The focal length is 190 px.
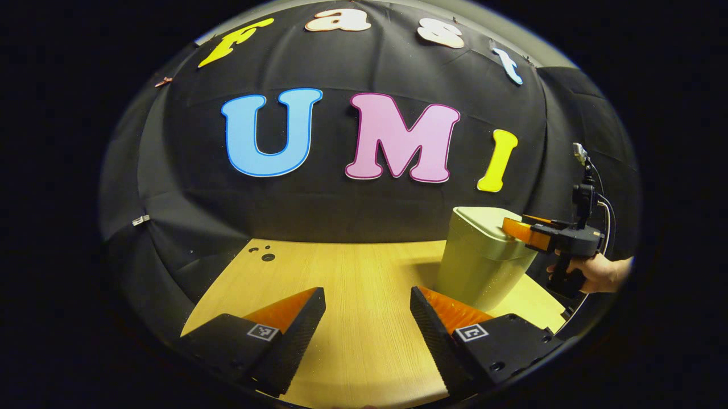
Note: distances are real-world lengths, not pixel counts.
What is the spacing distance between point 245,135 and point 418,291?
600mm

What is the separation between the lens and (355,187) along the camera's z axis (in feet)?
1.884

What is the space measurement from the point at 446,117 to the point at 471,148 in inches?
6.01

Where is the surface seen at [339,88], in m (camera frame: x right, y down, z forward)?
(-0.074, -0.395, 0.408)

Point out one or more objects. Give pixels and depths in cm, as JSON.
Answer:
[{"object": "pale green plastic bin", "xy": [481, 267], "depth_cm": 28.2}]

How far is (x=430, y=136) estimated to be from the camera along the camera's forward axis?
507 millimetres

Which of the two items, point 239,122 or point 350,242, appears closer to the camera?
point 239,122

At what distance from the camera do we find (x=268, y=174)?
500 mm

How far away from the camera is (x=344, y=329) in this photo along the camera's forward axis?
13.04 inches

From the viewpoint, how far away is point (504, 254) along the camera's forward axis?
25.2cm

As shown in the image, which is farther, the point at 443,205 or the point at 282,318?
the point at 443,205

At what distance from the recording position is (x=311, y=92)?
39.9 cm

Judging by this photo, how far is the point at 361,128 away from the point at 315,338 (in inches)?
24.69

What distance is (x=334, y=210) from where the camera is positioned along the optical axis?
24.10 inches

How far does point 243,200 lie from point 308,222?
0.866 ft

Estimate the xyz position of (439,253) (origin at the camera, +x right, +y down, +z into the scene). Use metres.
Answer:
(0.291, 0.195, 0.654)

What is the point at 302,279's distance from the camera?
496mm

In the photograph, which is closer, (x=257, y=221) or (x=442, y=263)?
(x=442, y=263)
